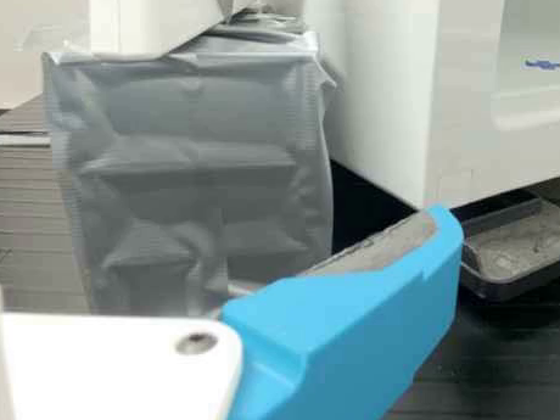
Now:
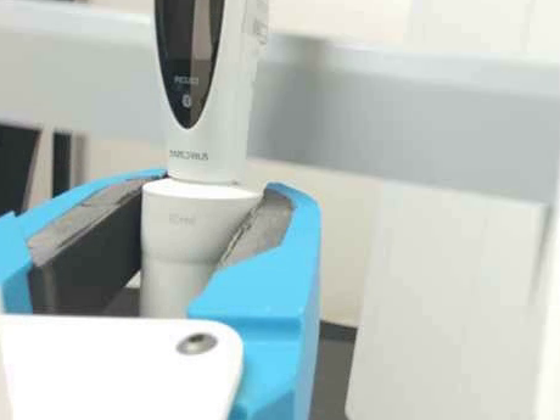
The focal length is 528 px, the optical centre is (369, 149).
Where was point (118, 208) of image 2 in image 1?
out of view
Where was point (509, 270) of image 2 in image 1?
out of view
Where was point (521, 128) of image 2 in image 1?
out of view
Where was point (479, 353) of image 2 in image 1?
out of view
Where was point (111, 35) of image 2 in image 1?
out of view
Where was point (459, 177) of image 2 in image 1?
out of view
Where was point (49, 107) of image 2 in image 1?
out of view
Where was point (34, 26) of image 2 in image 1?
out of view
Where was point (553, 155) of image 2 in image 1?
out of view
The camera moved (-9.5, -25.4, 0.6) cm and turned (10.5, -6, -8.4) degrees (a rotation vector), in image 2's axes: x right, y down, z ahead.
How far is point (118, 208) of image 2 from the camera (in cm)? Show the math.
Match in image 1: out of view, so can't triangulate
Estimated depth ≈ 11.2 cm
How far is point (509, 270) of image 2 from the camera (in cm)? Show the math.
Match in image 1: out of view, so can't triangulate
Estimated depth ≈ 30.5 cm
